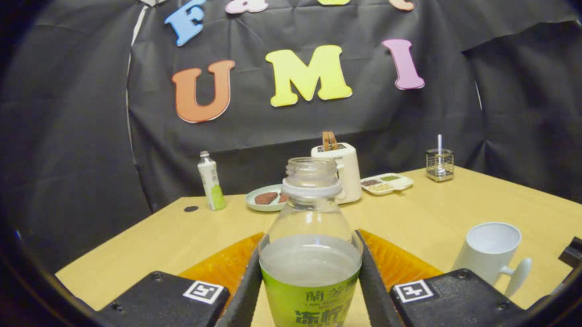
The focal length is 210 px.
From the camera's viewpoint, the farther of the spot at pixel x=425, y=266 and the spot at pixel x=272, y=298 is the spot at pixel x=272, y=298.
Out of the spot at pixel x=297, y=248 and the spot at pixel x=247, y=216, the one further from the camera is the spot at pixel x=247, y=216.
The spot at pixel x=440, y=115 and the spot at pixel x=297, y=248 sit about 103 cm from each other.
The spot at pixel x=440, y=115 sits 80 cm from the camera.
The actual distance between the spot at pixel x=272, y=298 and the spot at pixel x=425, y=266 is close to 9 cm.
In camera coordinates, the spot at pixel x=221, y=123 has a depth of 87 cm.
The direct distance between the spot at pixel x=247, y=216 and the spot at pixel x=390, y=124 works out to 71 cm.
